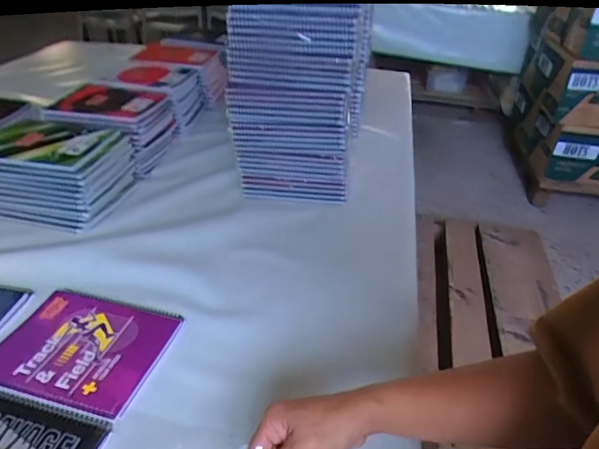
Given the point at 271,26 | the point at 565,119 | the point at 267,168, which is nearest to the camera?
the point at 271,26

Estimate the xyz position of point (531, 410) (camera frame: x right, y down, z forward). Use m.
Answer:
(0.188, 0.151, 0.349)

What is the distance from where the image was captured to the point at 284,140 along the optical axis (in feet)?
2.561

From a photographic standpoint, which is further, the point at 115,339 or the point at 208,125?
the point at 208,125

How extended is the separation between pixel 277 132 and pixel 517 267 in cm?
123.9

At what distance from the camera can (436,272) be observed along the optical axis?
1544 mm

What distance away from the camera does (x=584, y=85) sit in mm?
1836

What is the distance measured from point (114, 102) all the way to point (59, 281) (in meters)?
0.405

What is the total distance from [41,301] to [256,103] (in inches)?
17.01

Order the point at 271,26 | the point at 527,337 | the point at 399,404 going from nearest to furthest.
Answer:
1. the point at 399,404
2. the point at 271,26
3. the point at 527,337

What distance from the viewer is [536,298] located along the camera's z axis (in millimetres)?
1507

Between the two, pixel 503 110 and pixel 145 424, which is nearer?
pixel 145 424

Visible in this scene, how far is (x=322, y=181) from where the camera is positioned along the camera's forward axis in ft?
2.702

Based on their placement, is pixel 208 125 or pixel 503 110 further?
pixel 503 110

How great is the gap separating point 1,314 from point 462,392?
587 mm

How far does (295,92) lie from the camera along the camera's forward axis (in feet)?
2.396

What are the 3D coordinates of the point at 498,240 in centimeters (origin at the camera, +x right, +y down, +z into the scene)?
(80.9, 6.3, 176.3)

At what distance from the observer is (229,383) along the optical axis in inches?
21.51

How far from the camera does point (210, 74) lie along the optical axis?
3.566 feet

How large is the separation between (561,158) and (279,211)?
5.804 ft

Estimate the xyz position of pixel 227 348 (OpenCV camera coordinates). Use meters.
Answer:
(-0.093, 0.161, 0.585)

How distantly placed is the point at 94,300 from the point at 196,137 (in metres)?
0.528

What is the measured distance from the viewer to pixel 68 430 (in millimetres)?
484
